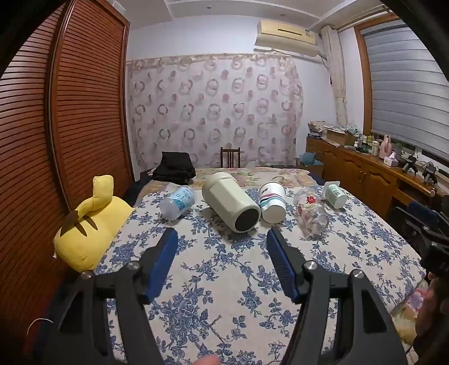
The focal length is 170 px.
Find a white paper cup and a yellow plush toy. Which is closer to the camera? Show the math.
White paper cup: at (272, 194), depth ≈ 36.9 cm
Yellow plush toy: at (87, 231), depth ≈ 44.5 cm
Depths: 36.9 < 44.5
Closer: white paper cup
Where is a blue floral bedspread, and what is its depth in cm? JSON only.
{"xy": [222, 302], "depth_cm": 19.4}
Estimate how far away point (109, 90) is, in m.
0.823
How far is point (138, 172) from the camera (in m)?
2.176
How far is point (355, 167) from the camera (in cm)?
126.0
